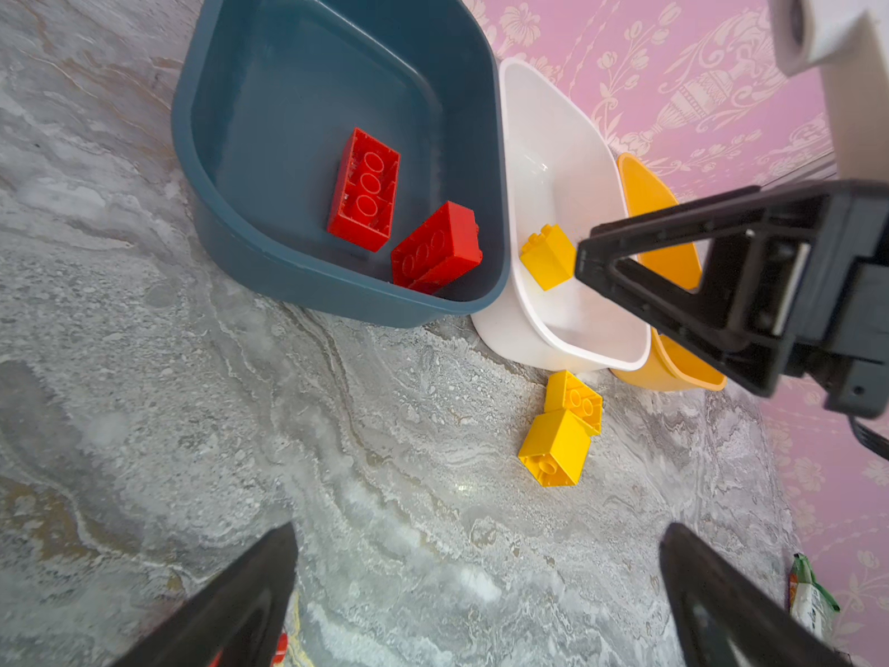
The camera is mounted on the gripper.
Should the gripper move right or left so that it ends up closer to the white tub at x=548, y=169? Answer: right
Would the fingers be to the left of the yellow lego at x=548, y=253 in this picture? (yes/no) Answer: yes
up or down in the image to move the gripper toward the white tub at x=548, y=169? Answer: up
